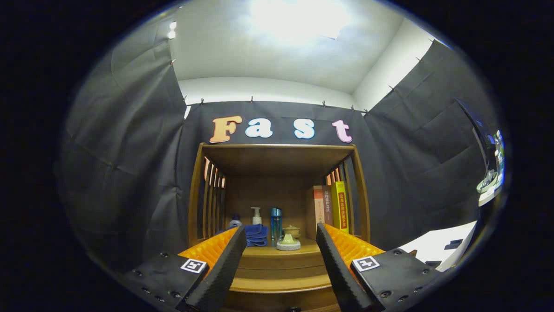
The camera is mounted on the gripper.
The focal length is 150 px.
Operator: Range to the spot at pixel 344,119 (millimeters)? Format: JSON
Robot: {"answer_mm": 1250}
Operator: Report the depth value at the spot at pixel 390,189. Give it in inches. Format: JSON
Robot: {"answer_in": 35.3}
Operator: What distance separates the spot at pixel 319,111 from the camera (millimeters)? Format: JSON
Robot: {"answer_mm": 1233}
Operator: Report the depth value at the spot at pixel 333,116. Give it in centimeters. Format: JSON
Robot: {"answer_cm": 124.2}
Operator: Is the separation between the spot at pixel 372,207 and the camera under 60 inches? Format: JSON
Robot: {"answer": true}
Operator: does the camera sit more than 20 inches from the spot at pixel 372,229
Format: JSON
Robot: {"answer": true}
